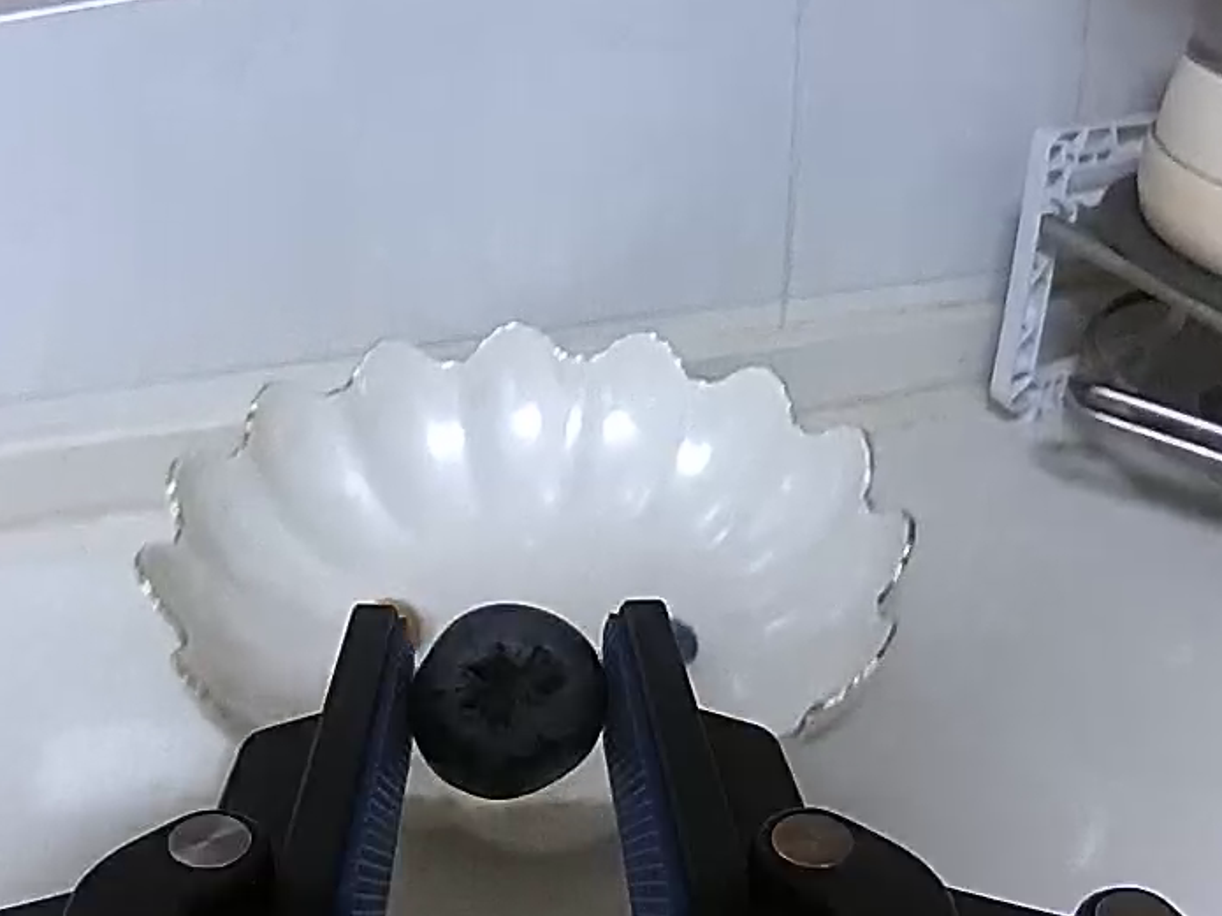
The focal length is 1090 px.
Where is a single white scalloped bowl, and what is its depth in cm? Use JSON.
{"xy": [581, 438], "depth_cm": 50.6}
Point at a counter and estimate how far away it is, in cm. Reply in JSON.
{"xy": [1020, 719], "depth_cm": 37.1}
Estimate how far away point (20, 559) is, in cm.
48.3
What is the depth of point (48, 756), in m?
0.372
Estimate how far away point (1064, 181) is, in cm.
48.8
